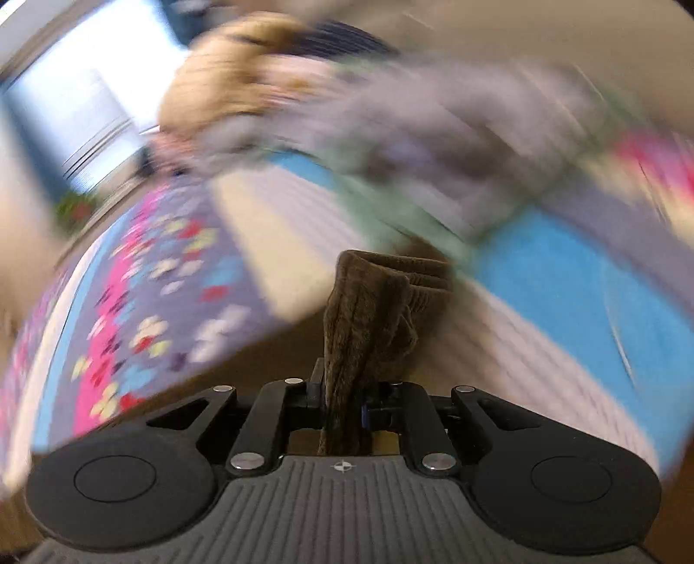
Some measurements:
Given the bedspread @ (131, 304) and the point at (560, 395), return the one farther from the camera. I think the bedspread @ (131, 304).
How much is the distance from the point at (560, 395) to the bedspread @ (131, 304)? I get 69.3 centimetres.
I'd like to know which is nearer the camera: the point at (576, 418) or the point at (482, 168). The point at (576, 418) is in front.
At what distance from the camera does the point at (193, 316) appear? I'd say 43.1 centimetres.
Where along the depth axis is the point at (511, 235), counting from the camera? It's 30.3 centimetres away.
